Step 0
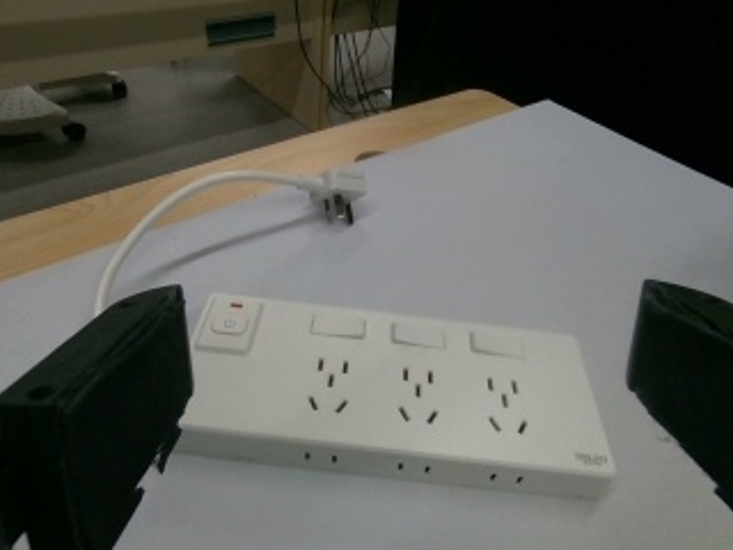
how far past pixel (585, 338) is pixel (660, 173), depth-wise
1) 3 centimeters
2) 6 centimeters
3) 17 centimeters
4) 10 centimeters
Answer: 3
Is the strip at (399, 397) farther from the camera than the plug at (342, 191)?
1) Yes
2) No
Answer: 2
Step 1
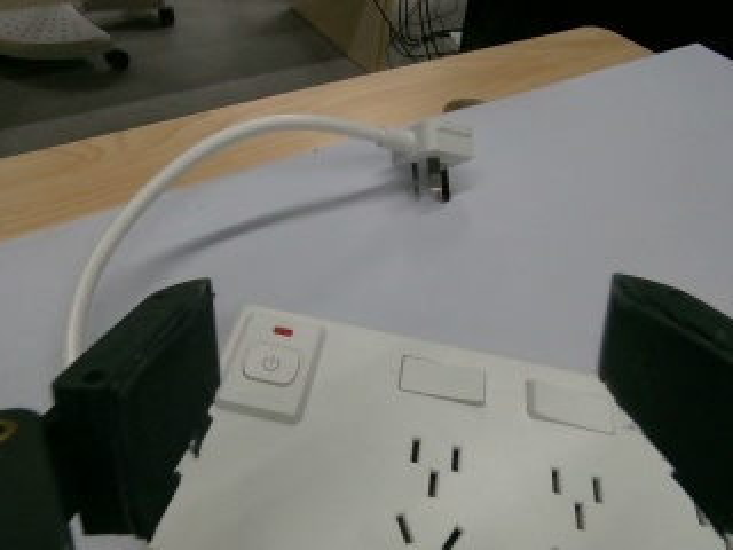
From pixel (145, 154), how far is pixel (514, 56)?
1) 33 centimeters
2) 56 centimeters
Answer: 1
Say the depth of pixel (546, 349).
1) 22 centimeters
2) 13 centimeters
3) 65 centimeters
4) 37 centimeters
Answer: 1
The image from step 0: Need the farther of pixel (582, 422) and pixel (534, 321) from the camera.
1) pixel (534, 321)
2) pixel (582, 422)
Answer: 1
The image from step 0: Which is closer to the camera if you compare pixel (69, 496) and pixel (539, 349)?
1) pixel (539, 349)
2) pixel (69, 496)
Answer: 2
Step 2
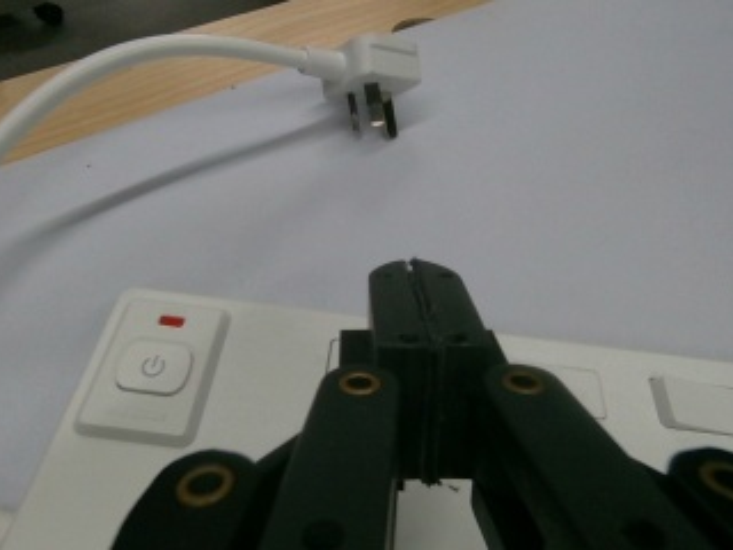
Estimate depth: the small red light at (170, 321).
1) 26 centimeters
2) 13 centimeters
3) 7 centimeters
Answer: 2
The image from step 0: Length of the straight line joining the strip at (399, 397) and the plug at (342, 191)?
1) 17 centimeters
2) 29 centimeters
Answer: 1
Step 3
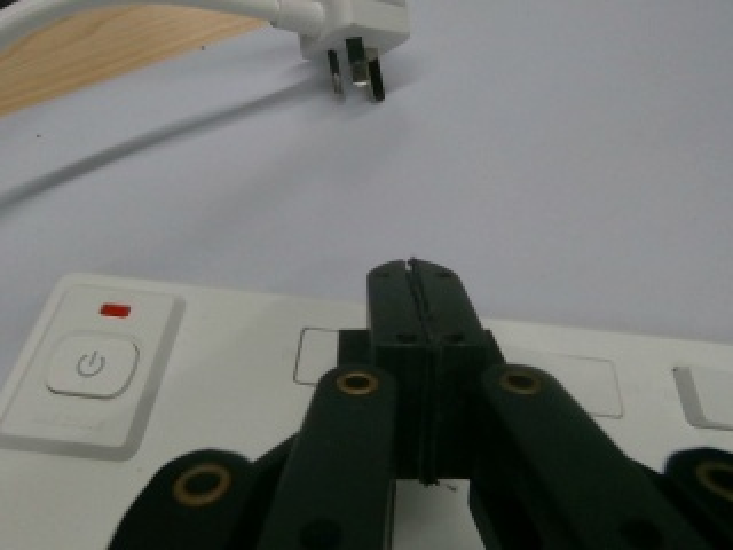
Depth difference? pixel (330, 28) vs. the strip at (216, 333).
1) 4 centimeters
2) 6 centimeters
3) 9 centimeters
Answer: 2
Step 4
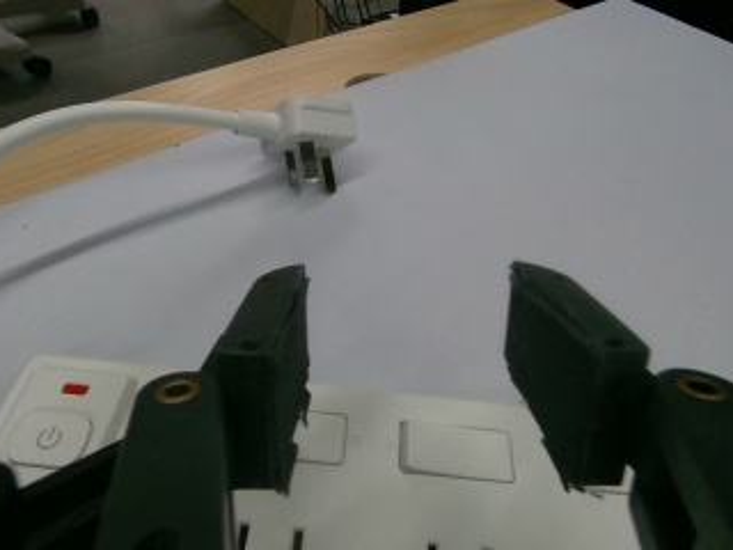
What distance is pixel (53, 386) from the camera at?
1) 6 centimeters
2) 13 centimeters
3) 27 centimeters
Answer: 2
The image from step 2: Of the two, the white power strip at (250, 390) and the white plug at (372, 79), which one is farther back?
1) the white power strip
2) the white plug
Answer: 2
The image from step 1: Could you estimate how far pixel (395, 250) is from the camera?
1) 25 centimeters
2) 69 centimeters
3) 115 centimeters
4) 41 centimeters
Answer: 1
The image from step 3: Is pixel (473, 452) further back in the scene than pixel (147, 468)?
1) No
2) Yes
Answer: 1
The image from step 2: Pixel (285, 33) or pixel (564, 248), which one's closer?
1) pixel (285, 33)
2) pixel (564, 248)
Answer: 2
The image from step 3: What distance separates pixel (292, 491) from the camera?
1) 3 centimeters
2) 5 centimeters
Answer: 2
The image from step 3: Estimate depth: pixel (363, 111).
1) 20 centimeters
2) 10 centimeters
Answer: 1
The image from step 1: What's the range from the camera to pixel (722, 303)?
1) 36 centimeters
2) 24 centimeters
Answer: 2
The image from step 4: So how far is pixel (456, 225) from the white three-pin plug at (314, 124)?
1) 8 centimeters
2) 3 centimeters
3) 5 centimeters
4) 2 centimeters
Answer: 1
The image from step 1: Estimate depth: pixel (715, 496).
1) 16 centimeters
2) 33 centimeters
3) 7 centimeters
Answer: 3
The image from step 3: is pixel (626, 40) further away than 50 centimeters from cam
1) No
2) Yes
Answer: 1
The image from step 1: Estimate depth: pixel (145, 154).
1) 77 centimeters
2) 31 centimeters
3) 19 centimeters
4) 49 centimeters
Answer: 2
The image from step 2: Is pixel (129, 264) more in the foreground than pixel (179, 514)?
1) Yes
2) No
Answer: 2
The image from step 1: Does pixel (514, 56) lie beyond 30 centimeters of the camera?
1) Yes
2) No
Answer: 1
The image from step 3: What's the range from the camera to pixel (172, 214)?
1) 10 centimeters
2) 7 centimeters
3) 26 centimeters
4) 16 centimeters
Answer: 4
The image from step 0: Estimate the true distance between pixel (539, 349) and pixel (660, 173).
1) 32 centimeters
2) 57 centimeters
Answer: 1
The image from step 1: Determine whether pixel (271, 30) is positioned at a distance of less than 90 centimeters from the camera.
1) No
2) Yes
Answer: 1
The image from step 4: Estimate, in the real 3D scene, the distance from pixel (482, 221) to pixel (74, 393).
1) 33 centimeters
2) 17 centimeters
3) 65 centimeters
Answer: 2
